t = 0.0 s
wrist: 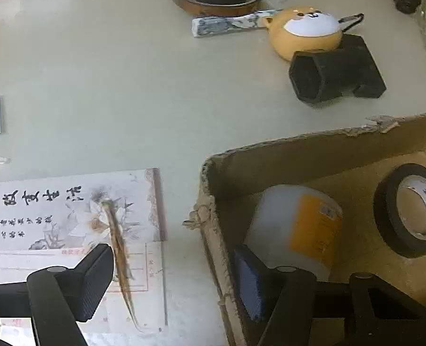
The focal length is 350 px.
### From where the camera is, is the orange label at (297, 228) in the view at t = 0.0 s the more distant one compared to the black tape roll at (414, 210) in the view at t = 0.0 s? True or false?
False.

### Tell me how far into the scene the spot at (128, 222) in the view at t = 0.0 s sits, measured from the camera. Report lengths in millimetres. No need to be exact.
It's 224 mm away.

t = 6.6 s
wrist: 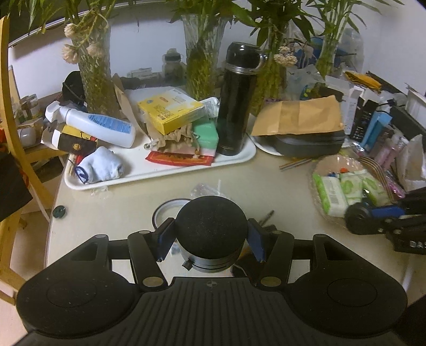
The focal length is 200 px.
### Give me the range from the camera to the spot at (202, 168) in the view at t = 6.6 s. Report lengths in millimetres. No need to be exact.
408 mm, roughly.

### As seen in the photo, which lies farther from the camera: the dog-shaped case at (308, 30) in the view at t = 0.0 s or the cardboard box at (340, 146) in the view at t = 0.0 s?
The farther one is the dog-shaped case.

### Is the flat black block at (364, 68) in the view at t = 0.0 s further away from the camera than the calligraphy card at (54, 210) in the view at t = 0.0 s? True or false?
True.

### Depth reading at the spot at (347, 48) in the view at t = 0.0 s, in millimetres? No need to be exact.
Depth: 303 mm.

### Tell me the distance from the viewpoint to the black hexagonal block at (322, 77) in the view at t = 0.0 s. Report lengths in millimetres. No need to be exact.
Its depth is about 251 mm.

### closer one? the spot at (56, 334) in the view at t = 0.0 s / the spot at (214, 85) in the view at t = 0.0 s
The spot at (56, 334) in the view at t = 0.0 s is the nearer one.

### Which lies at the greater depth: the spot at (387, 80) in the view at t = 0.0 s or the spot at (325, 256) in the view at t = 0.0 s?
The spot at (387, 80) in the view at t = 0.0 s.

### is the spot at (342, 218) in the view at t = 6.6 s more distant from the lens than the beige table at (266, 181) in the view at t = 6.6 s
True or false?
False.

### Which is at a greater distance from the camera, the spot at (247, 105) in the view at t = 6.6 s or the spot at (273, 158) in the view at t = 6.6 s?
That would be the spot at (273, 158) in the view at t = 6.6 s.

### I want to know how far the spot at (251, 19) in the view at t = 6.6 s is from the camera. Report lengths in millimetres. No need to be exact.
305 mm from the camera.

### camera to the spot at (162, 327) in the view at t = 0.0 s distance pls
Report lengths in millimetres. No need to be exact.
It's 201 mm away.

